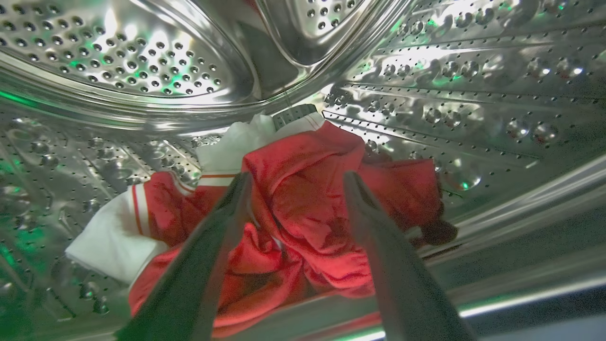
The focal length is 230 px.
Operator: Report the depth difference of the red-and-white clothes seen at (x=293, y=218) with respect to the spot at pixel (x=507, y=265). (Unit: inches) Round it. Answer in a sentence.
Robot: Depth difference is 2 in.
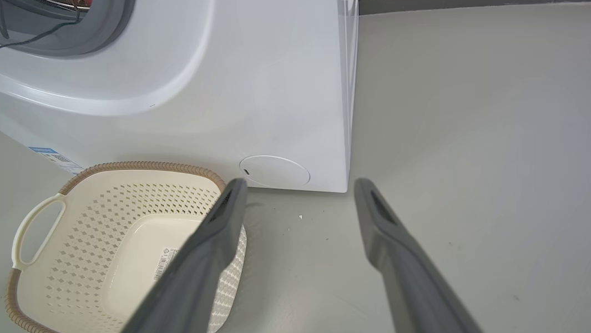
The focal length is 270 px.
Operator: Report the depth difference of the spot at pixel (x=48, y=269) with respect to the big white front-loading washing machine seen at (x=253, y=85). (Unit: inches) Round it. Answer in a sentence.
Robot: Depth difference is 4 in.
